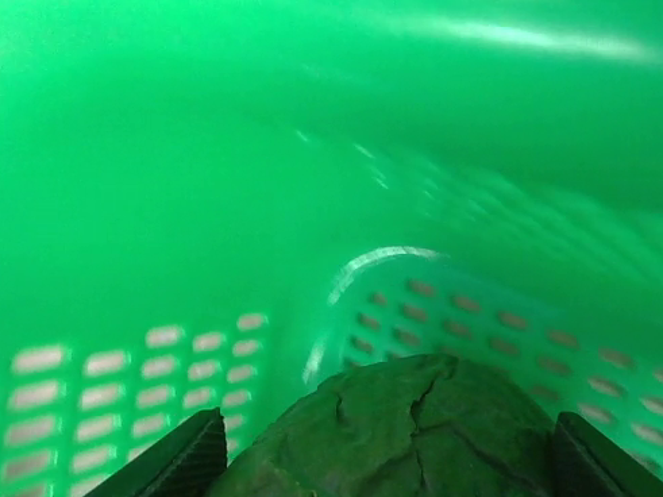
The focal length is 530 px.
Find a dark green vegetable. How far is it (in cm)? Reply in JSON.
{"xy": [401, 477], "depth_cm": 7.7}
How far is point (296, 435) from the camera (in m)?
0.09
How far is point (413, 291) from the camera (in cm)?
13.0
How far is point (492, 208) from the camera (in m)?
0.12
